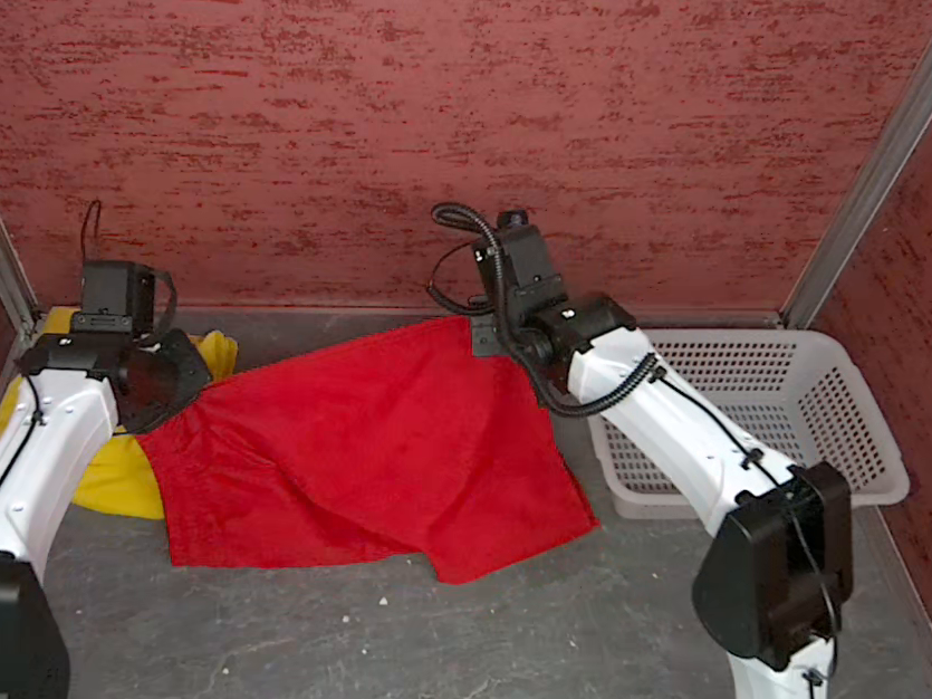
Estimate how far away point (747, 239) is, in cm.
117.6
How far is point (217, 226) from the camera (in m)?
1.157
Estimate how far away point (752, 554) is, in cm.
51.7
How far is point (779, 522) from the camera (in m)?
0.523
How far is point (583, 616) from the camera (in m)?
0.936
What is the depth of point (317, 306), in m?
1.274
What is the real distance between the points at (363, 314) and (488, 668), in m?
0.568
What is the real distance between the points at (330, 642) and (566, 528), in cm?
31.8
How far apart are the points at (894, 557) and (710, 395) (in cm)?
64.3
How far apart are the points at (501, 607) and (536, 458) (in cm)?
18.9
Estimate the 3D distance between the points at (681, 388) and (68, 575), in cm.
72.7
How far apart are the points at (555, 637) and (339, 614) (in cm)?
24.8
